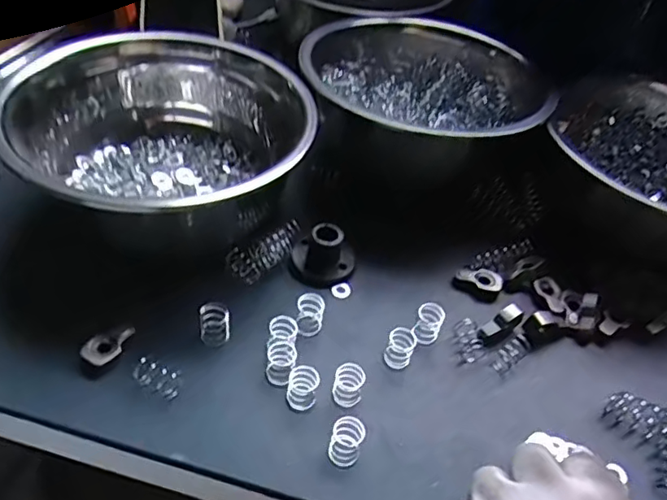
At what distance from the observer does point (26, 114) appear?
366 mm

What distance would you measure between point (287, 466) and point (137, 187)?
0.22 meters

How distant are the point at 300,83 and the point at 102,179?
149mm

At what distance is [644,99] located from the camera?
1.538ft

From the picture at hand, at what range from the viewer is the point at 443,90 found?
47.8 centimetres

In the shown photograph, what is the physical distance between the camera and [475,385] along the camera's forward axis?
13.00 inches

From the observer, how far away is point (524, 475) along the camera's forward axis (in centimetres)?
24.2

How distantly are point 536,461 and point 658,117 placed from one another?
352 millimetres

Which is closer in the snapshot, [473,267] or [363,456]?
[363,456]

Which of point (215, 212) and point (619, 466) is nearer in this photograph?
point (619, 466)

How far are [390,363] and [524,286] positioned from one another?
11.5 cm

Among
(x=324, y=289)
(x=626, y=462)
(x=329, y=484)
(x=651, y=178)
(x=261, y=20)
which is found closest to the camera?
(x=329, y=484)

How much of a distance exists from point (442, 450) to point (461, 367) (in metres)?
0.05

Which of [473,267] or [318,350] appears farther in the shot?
[473,267]

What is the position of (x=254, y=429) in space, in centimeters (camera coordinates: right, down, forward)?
(-4.0, 9.2, 29.5)

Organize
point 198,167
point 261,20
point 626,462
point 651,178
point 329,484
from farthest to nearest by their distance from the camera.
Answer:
point 261,20
point 651,178
point 198,167
point 626,462
point 329,484

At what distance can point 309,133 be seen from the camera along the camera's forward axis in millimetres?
349

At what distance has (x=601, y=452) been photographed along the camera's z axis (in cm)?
30.8

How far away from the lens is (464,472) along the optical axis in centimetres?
29.0

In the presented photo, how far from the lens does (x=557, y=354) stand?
13.76 inches

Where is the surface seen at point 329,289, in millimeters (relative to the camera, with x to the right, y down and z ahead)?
(-3, 25, 365)

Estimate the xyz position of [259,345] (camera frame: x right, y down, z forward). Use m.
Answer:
(-0.042, 0.055, 0.331)

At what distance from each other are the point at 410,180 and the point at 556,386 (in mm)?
190
